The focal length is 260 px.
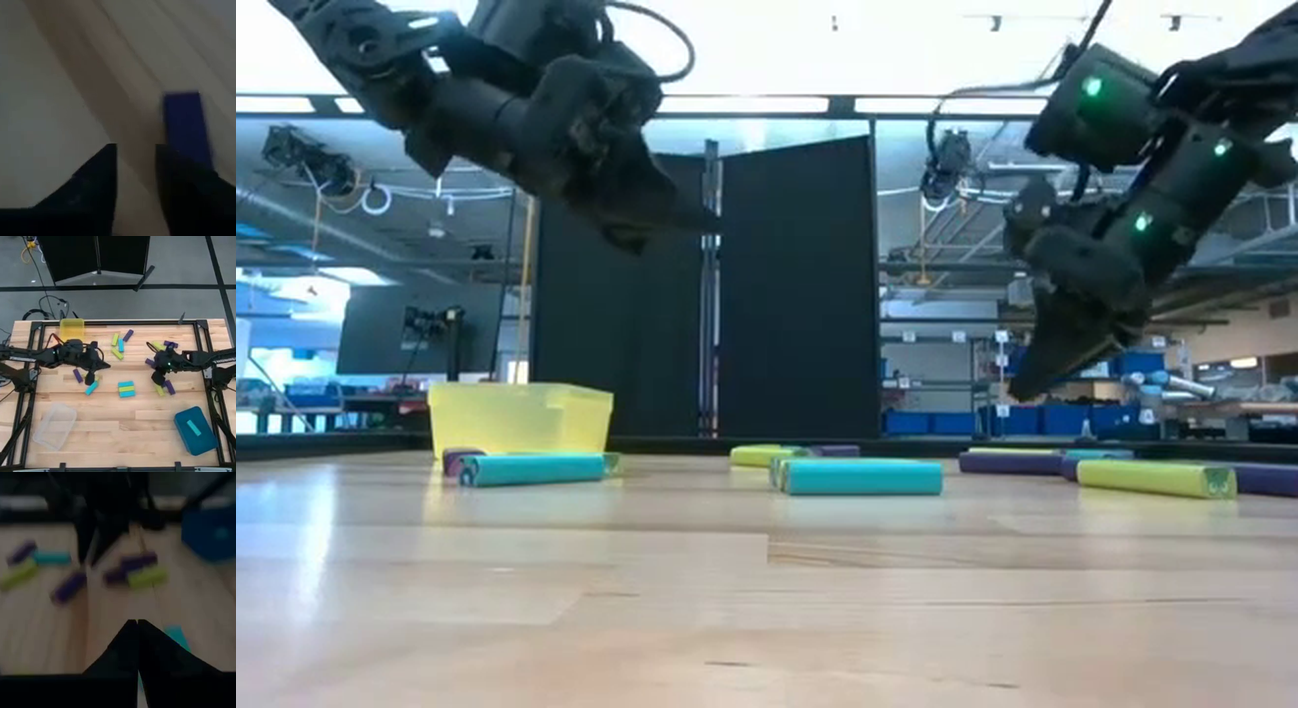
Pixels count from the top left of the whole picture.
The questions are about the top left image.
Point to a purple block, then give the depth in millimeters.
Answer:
(185, 125), 156 millimeters

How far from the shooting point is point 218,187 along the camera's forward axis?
0.068 meters

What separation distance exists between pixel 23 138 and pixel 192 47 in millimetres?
134

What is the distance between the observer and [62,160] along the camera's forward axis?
164 millimetres

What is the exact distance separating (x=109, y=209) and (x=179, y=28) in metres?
0.155

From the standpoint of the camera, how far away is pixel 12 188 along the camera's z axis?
0.525 ft

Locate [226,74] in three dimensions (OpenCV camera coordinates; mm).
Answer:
(75, -30, 178)

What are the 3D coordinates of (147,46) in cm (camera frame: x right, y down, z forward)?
(2.1, -5.2, 18.7)

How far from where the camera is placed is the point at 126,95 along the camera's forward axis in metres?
0.176

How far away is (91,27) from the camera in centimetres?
19.4

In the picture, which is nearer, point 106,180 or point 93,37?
point 106,180

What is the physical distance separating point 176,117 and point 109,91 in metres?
0.049

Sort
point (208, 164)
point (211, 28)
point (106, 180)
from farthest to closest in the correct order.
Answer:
point (211, 28) > point (208, 164) > point (106, 180)

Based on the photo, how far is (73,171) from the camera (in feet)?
0.531

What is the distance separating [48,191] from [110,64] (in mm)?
95

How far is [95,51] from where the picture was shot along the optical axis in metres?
0.188

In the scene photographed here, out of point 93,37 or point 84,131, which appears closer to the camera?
point 84,131

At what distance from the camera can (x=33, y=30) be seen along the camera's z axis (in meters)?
0.196
